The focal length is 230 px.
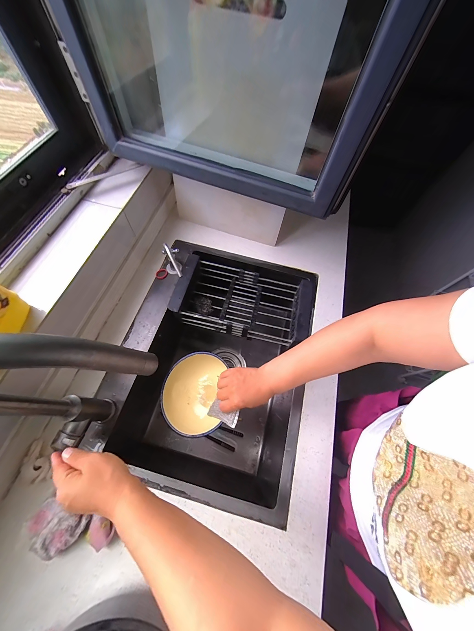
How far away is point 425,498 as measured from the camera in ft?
0.702

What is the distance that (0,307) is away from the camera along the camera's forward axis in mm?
364

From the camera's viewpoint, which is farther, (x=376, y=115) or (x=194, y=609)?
(x=376, y=115)

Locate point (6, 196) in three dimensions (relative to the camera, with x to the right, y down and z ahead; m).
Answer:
(-0.477, -0.247, 0.471)

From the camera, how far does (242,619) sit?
0.662 feet

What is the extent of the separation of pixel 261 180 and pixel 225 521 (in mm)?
693

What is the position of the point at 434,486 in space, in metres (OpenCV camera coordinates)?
(0.188, 0.163, 0.217)

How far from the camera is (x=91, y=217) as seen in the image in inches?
21.91

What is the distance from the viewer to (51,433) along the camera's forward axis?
463 millimetres

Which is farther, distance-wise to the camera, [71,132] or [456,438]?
[71,132]

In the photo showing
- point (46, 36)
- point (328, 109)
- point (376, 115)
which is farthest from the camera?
point (328, 109)

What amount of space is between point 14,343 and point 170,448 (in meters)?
0.618

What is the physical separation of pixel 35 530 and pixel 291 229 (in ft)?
2.917

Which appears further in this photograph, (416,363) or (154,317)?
(154,317)

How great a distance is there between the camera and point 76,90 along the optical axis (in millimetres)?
515

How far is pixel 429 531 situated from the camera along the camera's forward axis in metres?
0.191

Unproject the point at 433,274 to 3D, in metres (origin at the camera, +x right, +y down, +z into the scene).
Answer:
(1.438, -0.302, 1.659)

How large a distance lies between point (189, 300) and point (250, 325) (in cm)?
20.6

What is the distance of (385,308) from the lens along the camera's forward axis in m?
0.341

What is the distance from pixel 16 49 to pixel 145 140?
25.3cm

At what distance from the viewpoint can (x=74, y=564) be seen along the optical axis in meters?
0.397

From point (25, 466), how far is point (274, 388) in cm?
50.3

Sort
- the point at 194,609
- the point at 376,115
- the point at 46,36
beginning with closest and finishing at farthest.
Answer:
the point at 194,609 < the point at 376,115 < the point at 46,36
